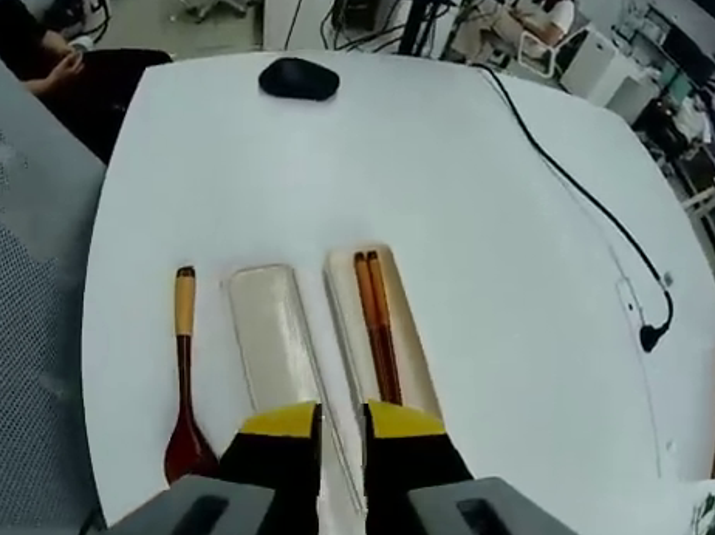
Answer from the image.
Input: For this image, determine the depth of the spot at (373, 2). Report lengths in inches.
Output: Around 74.9in
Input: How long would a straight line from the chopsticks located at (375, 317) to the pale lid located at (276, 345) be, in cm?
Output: Around 7.4cm
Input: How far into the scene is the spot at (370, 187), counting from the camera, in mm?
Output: Around 305mm
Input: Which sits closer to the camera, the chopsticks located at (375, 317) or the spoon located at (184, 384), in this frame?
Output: The spoon
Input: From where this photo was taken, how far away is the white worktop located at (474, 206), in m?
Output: Around 0.324m
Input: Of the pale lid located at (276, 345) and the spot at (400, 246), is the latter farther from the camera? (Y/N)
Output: Y
